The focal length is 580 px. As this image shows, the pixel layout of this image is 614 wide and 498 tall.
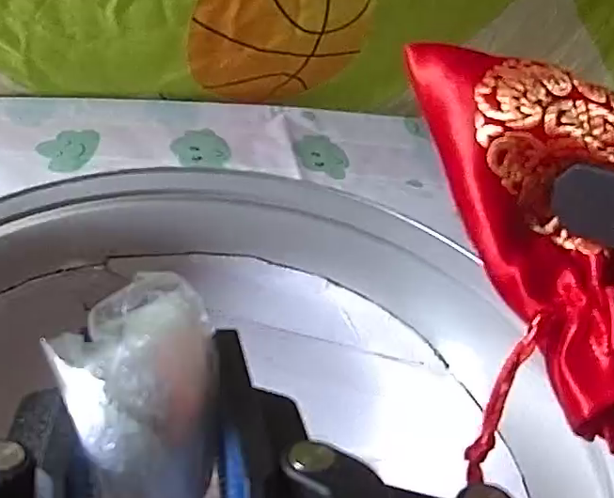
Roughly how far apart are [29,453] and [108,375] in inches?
0.68

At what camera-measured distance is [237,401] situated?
0.311 feet

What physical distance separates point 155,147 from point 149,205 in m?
0.16

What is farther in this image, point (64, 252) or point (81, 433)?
point (64, 252)

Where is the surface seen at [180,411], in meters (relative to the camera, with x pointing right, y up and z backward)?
(-0.019, -0.026, -0.088)

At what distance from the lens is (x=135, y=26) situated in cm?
39.3

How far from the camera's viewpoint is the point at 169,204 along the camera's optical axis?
255 millimetres

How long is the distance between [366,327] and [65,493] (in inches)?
8.00

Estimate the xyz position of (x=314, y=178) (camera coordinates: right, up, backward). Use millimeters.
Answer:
(6, 49, -403)

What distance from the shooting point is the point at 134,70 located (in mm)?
420

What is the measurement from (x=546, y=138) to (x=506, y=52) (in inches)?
16.36

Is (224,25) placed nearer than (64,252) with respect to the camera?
No

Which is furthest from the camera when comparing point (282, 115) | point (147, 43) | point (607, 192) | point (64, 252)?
point (282, 115)

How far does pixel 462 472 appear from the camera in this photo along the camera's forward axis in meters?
0.21

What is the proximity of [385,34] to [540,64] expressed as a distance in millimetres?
328

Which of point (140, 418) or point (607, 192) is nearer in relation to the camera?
point (140, 418)

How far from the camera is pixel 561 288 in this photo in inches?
5.34

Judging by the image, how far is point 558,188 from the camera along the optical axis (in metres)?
0.14

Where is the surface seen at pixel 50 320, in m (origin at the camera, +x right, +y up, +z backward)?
(-0.110, -0.033, -0.231)

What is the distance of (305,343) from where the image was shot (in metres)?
0.26

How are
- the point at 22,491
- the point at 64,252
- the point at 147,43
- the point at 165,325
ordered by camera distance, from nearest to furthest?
the point at 22,491 → the point at 165,325 → the point at 64,252 → the point at 147,43

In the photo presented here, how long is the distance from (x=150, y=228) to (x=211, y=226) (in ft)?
0.09

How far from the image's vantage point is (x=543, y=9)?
0.48 meters
